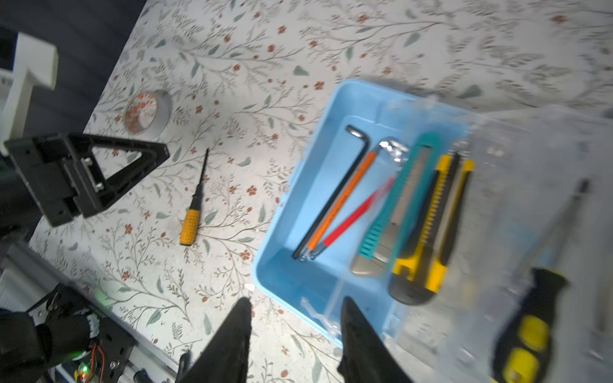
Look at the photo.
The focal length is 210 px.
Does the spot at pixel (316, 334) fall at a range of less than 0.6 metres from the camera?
Yes.

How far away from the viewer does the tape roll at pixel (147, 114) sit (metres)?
0.435

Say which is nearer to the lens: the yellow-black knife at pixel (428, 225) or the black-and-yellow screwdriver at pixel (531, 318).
black-and-yellow screwdriver

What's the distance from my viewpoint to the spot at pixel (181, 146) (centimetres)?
41.2

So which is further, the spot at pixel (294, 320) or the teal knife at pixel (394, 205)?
spot at pixel (294, 320)

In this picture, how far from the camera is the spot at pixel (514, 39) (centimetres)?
30.1

